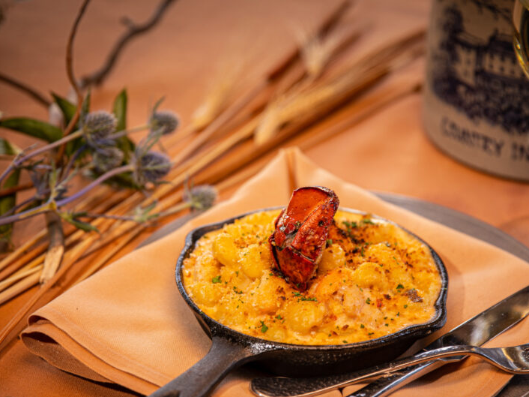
In camera coordinates, the silver fork at pixel (429, 353) has a depth of 0.585 m.
In this photo, of the cast iron skillet and the gray ceramic plate at pixel (502, 242), the more distant one is the gray ceramic plate.
In this image, the depth of the silver knife is roughly 0.567 m.
Pixel (46, 328) has a depth from the camera of 0.602 m.
The range from the camera to the seafood gnocchi dish is 0.611 m.
Of pixel (131, 178) and pixel (219, 284), the more remote from the camera is pixel (131, 178).
The camera sees pixel (267, 287) at a depth of 0.598 m.
From the silver knife at pixel (393, 380) to the silver fork at pixel (429, 353) it is 0.030 m.
